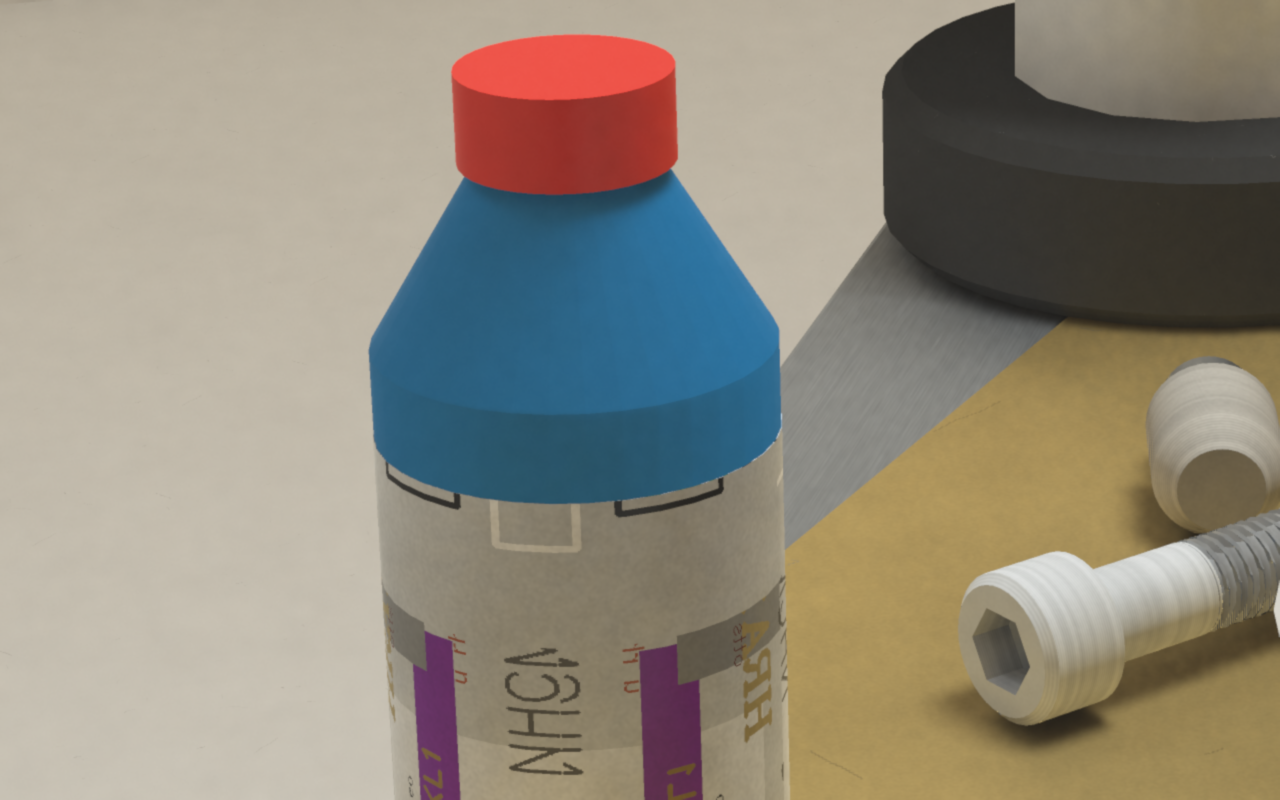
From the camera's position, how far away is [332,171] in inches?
117.37

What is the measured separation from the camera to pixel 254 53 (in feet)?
10.705

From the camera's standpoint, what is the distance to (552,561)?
21.88 inches

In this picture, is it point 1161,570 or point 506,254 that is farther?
point 1161,570

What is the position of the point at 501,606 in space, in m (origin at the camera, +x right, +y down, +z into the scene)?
(-0.019, 0.028, 0.560)

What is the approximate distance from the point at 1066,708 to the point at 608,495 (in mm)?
128

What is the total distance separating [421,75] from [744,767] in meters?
2.639

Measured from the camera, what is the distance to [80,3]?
11.195ft

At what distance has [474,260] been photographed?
1.824ft

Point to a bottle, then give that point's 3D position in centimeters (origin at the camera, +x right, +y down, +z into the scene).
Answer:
[579, 458], at (-0.8, 0.8, 55.0)

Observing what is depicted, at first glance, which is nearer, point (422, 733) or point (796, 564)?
point (422, 733)

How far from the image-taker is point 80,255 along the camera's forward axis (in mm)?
2829

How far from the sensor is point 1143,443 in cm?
76.7

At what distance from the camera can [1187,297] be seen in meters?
0.816

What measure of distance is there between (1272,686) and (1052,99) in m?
0.208

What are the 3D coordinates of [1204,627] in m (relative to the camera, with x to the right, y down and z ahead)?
(0.090, 0.036, 0.670)

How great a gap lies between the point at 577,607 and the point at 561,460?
2.1 cm

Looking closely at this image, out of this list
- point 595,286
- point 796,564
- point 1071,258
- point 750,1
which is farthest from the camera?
point 750,1
